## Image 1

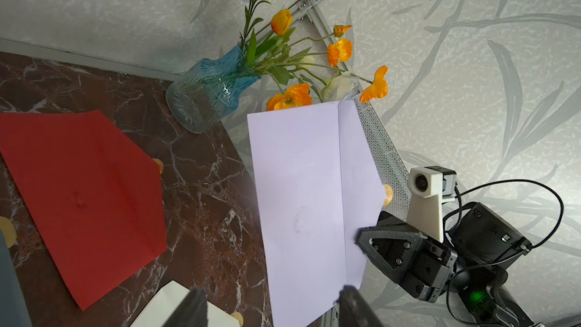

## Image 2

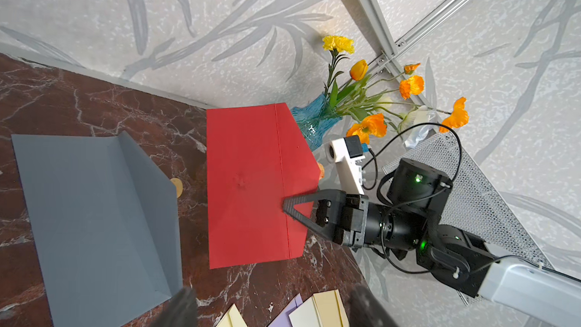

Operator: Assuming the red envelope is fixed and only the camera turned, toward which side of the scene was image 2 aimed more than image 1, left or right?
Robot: left
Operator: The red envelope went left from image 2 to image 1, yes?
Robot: yes
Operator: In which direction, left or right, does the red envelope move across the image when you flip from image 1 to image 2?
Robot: right
